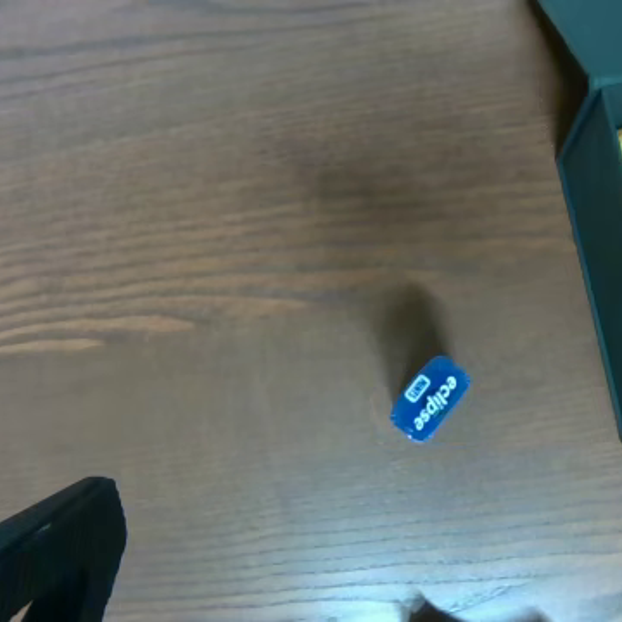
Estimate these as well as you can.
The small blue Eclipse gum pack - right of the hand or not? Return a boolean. True
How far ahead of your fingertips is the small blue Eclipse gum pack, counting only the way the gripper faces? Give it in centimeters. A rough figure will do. 14cm.
